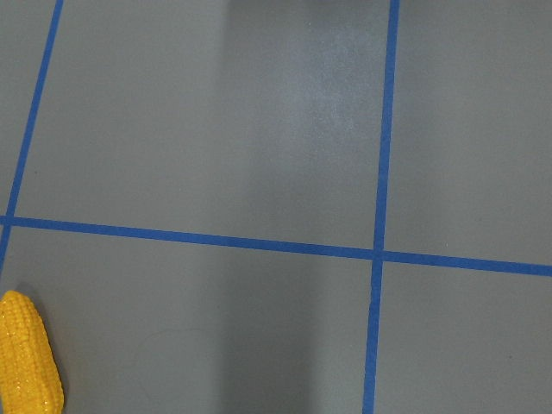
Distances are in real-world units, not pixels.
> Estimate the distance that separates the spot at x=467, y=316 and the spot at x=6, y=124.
About 537 mm apart.
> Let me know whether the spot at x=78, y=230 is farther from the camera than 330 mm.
yes
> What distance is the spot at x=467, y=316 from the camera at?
Roughly 369 mm from the viewpoint.
